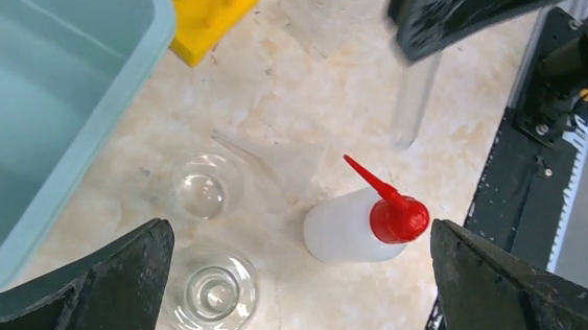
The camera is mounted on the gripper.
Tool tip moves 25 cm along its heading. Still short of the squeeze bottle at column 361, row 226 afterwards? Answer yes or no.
no
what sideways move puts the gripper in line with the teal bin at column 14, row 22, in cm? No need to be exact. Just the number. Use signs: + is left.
+24
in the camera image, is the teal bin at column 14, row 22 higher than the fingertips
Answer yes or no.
yes
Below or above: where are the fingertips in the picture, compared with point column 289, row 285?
above
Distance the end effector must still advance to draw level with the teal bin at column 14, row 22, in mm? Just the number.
253
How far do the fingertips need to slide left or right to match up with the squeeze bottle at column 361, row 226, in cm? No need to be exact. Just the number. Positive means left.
-5
